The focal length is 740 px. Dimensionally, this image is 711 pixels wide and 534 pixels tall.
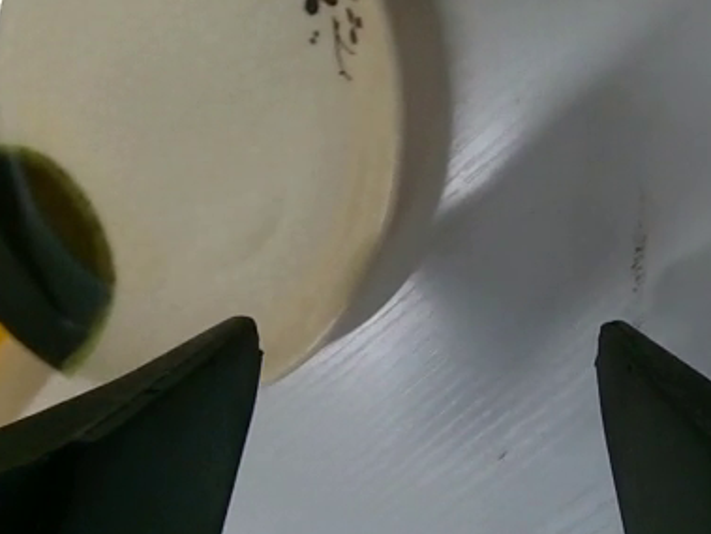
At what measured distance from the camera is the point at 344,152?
0.592 ft

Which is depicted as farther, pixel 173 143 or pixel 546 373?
pixel 173 143

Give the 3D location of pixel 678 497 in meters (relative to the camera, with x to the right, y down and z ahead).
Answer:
(0.043, 0.031, 0.093)

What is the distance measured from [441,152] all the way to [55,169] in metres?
0.118

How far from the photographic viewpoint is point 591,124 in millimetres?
153

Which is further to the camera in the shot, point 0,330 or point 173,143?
point 0,330

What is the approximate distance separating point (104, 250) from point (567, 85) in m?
0.139

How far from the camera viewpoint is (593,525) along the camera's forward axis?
0.571ft

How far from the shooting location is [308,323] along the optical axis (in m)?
0.197

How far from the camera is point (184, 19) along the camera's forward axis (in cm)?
19.2

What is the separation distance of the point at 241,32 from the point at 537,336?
0.341 ft

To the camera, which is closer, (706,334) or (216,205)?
(706,334)

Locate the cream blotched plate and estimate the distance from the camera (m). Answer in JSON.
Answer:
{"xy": [156, 83], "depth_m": 0.201}

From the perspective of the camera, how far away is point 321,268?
0.627 ft

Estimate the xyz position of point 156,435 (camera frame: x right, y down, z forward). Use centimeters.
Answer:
(-2.7, 2.3, 10.7)

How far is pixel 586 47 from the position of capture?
15.0cm

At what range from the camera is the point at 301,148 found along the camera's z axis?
0.609 ft

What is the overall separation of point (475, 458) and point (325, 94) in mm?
97
